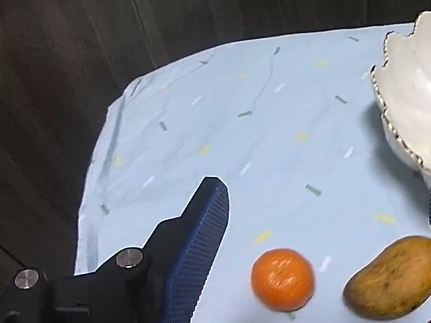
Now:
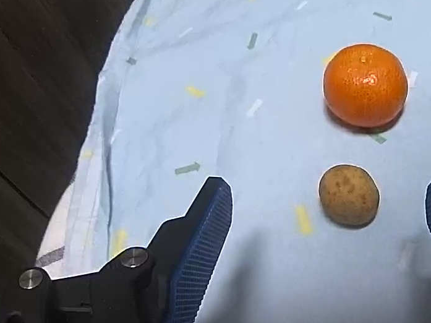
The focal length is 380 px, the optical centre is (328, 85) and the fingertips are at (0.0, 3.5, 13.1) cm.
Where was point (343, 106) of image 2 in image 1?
[263, 297]
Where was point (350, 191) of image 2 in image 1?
out of view
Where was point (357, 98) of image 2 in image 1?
[274, 294]
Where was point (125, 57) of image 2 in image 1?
[99, 203]
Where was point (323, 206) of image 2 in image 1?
out of view
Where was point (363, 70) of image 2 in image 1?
[279, 277]
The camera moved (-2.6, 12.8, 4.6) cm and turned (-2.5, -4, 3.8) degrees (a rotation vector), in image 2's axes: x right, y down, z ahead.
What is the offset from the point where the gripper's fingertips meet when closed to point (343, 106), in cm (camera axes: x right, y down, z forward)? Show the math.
In image 1: (263, 297)
Lens distortion: too large to triangulate
Depth by eye ≈ 19.0 cm
Right of the camera = (x − centre x) × depth ÷ focal length = (343 − 328) × 19.0 ÷ 380 = 0.8 cm
Down from the camera = (y − centre y) × depth ÷ focal length = (106 − 85) × 19.0 ÷ 380 = 1.1 cm
Offset = (right, down, depth) − fingertips = (0.8, 1.1, 19.0) − (0.0, 3.5, 13.1) = (0.8, -2.4, 5.9) cm
Would the fingertips close on that exact spot? no
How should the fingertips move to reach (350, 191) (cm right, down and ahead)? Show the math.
In image 1: out of view, so can't triangulate
Depth by eye ≈ 15.3 cm
Right of the camera = (x − centre x) × depth ÷ focal length = (350 − 328) × 15.3 ÷ 380 = 0.9 cm
Down from the camera = (y − centre y) × depth ÷ focal length = (191 − 85) × 15.3 ÷ 380 = 4.3 cm
Offset = (right, down, depth) − fingertips = (0.9, 4.3, 15.3) − (0.0, 3.5, 13.1) = (0.9, 0.8, 2.2) cm
Would the fingertips close on that exact spot? no
